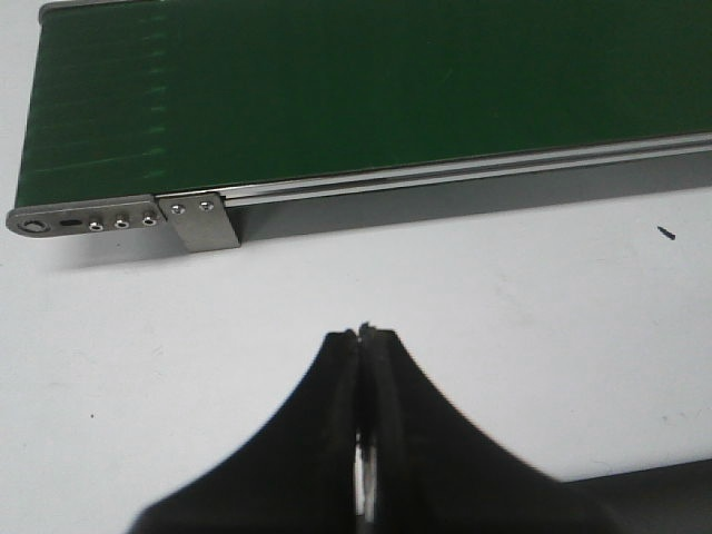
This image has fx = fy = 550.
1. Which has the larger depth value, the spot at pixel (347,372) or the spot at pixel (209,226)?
spot at pixel (209,226)
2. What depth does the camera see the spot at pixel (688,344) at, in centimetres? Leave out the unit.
34.5
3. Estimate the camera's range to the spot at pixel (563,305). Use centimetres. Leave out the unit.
35.6
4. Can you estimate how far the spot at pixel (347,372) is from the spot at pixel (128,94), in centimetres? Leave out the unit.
30.4
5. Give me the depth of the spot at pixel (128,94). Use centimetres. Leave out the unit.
33.7
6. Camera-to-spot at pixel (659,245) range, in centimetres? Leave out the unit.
37.5
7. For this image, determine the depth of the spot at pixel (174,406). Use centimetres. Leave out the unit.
32.5
